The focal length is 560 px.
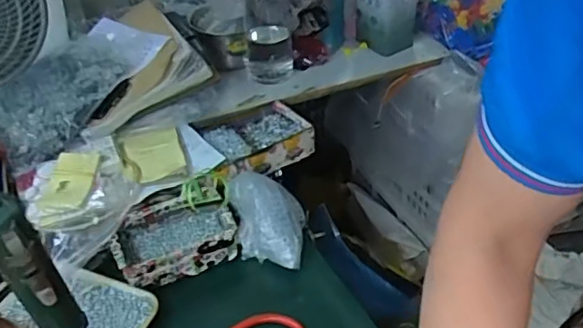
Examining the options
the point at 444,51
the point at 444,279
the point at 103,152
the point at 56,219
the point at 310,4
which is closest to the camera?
the point at 444,279

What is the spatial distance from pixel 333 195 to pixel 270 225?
0.705 metres

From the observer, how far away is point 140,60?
906 mm

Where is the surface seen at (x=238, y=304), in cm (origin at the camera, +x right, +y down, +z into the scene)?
(-6.4, 17.1, 68.3)

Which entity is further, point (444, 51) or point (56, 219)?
point (444, 51)

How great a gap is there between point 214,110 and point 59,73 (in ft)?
0.806

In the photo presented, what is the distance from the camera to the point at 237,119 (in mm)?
927

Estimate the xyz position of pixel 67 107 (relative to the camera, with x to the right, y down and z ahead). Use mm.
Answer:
(-328, -82, 826)

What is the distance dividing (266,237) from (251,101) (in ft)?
1.064

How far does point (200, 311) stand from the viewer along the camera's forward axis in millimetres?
678

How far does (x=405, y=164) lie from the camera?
118.6cm

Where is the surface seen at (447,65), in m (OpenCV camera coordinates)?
(0.284, -0.179, 1.011)

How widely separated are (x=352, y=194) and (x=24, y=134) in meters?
0.833

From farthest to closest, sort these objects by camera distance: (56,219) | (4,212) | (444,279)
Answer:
(56,219) → (4,212) → (444,279)

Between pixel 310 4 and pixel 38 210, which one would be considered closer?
pixel 38 210

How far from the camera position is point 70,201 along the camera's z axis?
29.06 inches

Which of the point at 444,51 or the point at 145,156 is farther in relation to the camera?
the point at 444,51

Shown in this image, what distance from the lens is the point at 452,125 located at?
95.1 centimetres

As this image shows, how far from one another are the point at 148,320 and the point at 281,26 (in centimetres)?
55.8

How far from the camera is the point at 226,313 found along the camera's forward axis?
671 mm

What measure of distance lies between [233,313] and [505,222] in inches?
15.43

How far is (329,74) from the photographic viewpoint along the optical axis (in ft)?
3.289

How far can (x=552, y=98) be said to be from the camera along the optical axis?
277 millimetres
